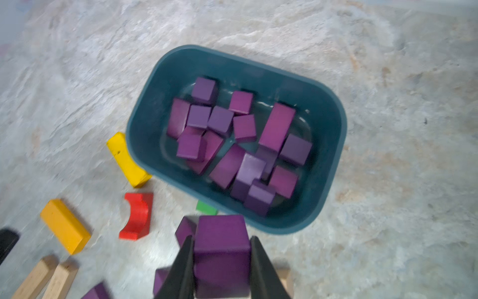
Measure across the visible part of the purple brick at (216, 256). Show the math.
True size ≈ 2.6 cm
Opposite edges: (194, 256), (250, 256)
Apparent size = 250 − 194 = 56 px
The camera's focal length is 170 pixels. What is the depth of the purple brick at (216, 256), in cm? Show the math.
Distance = focal length × true size ÷ apparent size = 170 × 2.6 ÷ 56 = 7.9 cm
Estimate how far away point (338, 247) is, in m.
0.205
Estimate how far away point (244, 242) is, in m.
0.083
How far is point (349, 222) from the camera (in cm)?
20.8
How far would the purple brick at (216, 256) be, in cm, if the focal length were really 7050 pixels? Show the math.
Distance = focal length × true size ÷ apparent size = 7050 × 2.6 ÷ 56 = 327.3 cm
